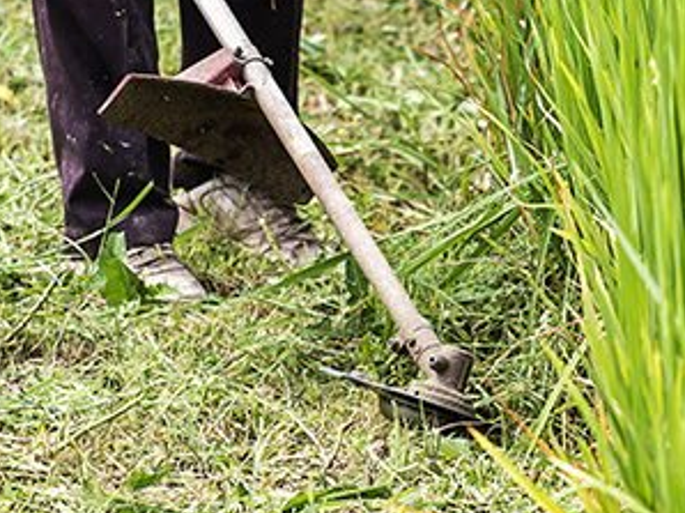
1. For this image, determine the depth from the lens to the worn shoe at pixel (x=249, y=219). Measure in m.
3.70 metres
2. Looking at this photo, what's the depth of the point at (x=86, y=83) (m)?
3.62 metres
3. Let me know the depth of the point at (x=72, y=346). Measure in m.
3.48 metres
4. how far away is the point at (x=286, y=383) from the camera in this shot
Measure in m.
3.37 metres
